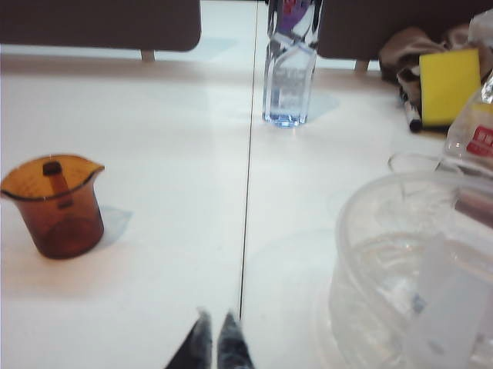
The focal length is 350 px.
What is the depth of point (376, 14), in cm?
58.8
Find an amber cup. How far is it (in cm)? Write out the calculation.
Location: (50, 188)
Edges: (52, 155), (52, 257)
Apparent size = 257 − 155 = 102 px
Physical size ≈ 7.7 cm
Distance from the camera = focal length × physical size / apparent size = 350 × 7.7 / 102 = 26.4 cm
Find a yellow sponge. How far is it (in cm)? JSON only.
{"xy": [451, 78], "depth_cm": 45.2}
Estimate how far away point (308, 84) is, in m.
0.435
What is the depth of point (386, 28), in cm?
60.0
